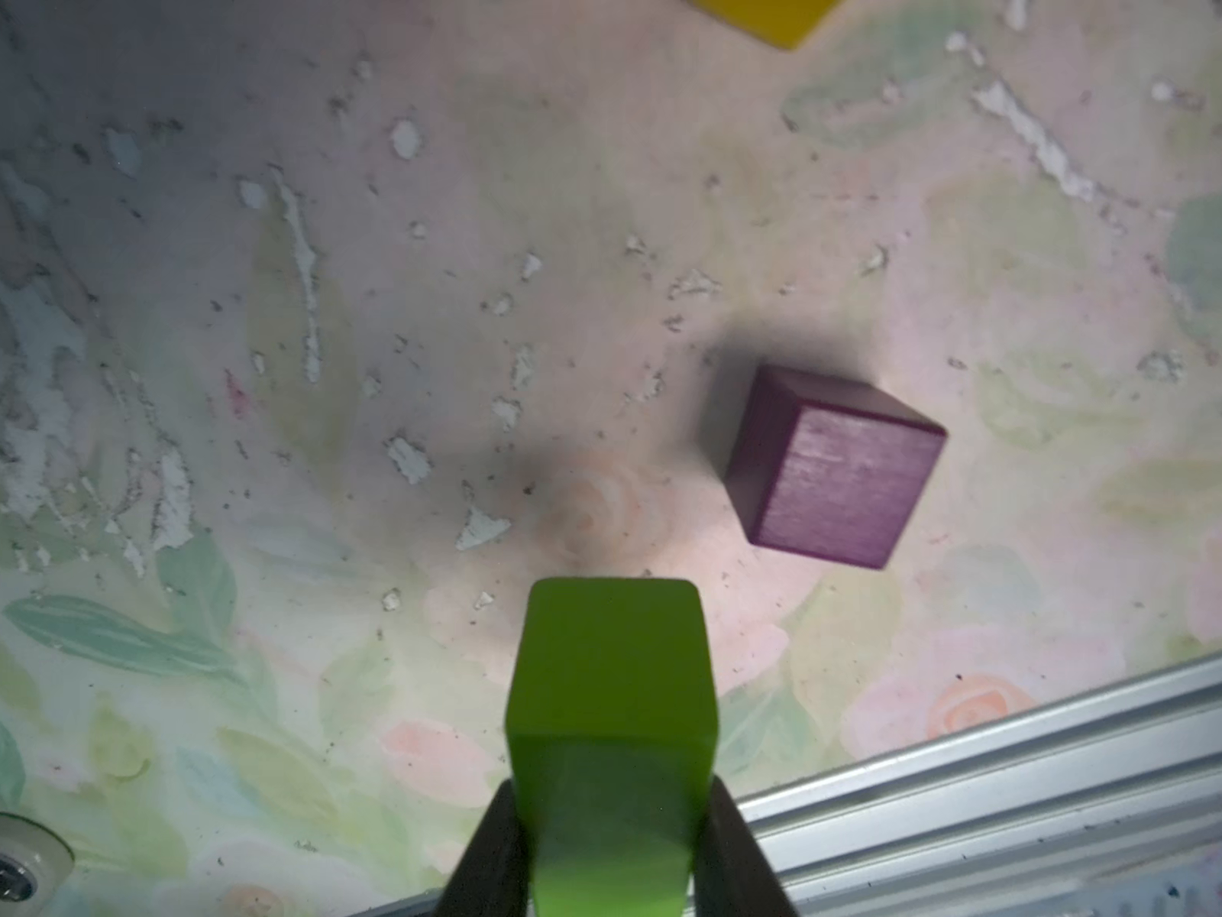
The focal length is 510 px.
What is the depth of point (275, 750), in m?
0.167
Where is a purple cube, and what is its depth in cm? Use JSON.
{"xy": [836, 453], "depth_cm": 9.2}
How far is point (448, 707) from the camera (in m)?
0.158
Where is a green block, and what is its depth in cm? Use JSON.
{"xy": [612, 698], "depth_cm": 7.3}
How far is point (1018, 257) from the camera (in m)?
0.105
